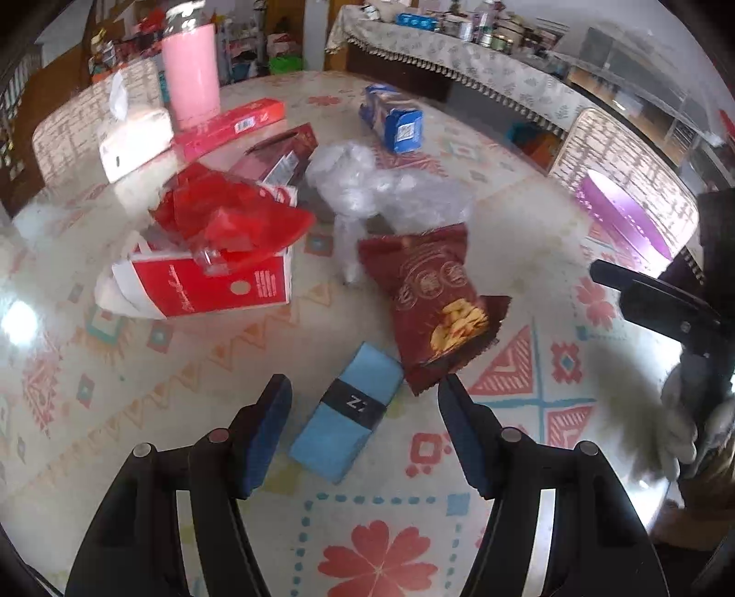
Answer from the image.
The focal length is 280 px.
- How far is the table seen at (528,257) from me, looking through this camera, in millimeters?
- 198 mm
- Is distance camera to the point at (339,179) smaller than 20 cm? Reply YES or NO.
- YES
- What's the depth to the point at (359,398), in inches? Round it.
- 5 in
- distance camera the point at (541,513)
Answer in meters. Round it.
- 0.10 m
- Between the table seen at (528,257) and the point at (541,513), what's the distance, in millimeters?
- 186 mm
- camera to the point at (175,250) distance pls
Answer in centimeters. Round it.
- 10 cm
